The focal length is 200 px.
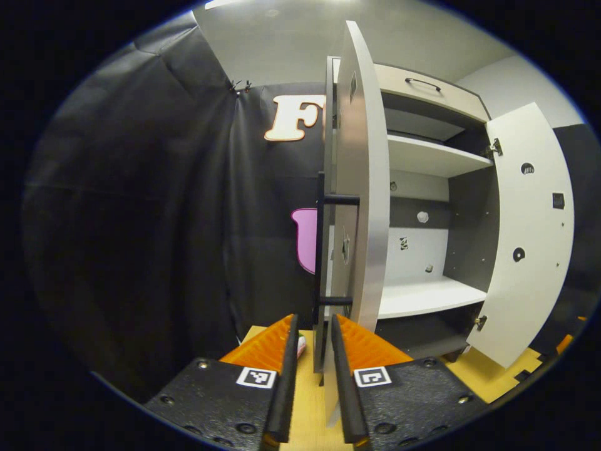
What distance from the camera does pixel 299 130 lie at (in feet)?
2.541

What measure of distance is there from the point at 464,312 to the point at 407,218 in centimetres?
43.9

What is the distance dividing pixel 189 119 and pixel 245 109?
442 millimetres

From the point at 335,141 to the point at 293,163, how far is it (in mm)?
461

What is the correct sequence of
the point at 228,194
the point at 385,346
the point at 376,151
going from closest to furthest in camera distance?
the point at 385,346
the point at 376,151
the point at 228,194

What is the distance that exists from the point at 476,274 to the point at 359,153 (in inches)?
24.39

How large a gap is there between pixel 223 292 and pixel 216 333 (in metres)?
0.202

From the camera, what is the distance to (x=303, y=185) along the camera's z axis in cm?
79.0

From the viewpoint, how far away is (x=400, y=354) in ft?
0.250

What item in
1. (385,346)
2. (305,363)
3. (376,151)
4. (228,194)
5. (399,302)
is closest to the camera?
(385,346)

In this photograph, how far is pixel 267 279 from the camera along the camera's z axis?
81.0cm

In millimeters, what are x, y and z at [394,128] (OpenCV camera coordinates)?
(327, -397, 578)

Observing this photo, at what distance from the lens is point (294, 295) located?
813mm

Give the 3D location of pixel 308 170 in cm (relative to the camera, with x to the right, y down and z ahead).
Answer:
(3.0, -25.3, 78.6)

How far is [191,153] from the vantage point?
533 millimetres

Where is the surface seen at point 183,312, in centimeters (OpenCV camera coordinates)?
(-36.7, 29.9, 48.9)

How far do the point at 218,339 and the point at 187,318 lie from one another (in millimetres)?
239

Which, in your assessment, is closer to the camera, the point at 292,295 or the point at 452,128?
the point at 452,128

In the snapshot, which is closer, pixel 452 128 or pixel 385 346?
pixel 385 346

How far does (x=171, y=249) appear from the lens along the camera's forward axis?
1.554ft

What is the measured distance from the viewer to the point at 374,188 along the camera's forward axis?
0.132 meters

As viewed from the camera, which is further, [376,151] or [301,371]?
[301,371]

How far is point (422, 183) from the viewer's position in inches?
24.24
